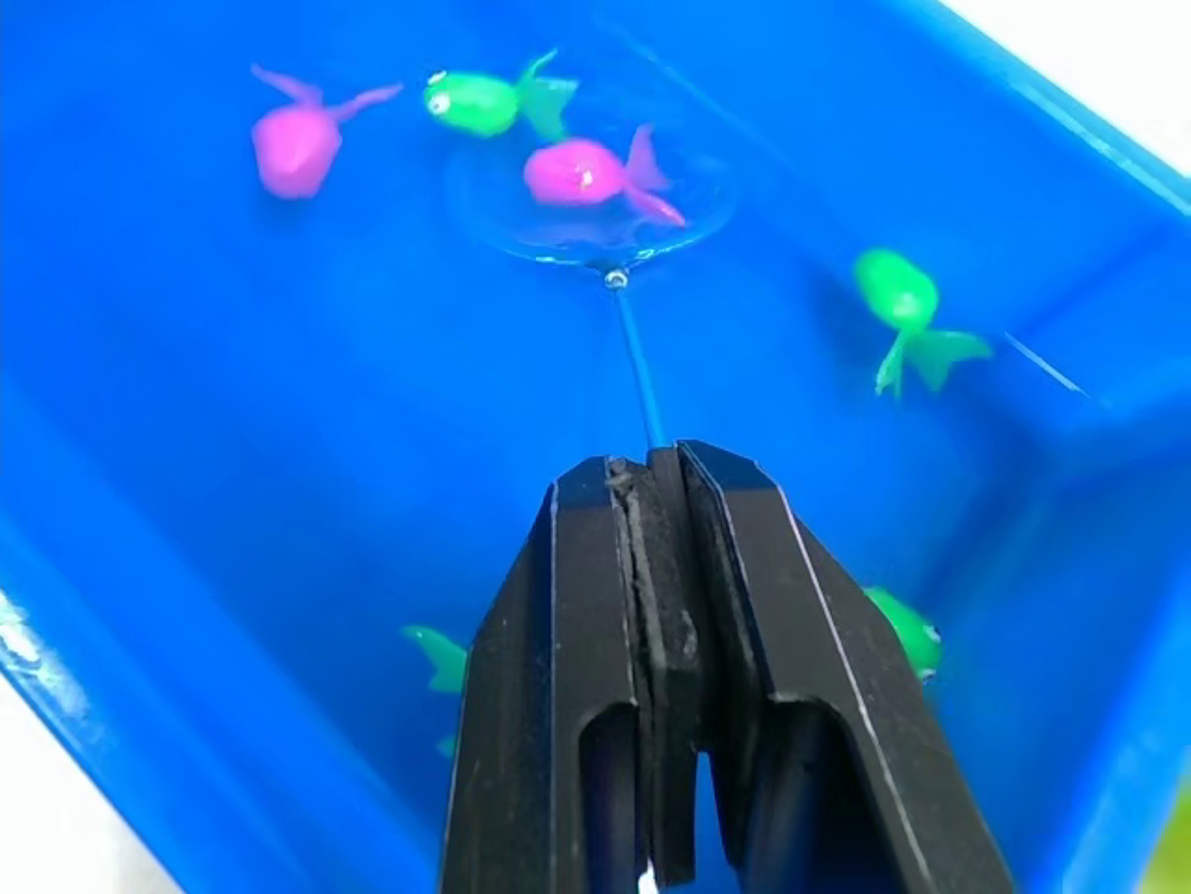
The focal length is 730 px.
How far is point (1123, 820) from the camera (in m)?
0.091
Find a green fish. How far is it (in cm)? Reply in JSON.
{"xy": [481, 97], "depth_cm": 18.6}
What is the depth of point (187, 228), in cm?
17.2
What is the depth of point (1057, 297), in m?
0.173
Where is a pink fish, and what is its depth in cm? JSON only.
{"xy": [587, 174], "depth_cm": 18.2}
